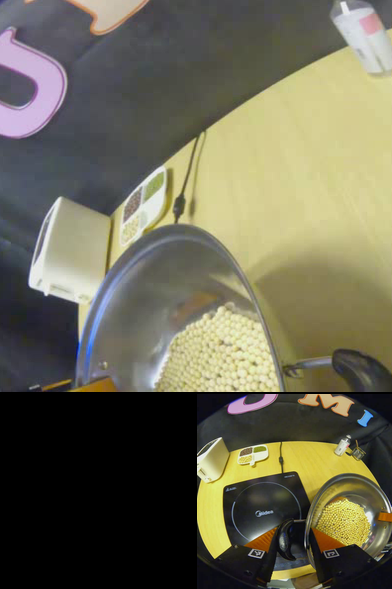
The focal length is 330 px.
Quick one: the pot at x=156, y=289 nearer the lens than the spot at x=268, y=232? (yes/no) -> yes
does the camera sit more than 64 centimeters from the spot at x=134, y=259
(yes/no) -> no
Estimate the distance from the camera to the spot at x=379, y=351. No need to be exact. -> roughly 20 centimeters
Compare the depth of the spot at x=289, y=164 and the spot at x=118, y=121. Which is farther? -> the spot at x=118, y=121
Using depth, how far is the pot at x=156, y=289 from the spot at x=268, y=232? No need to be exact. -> roughly 18 centimeters
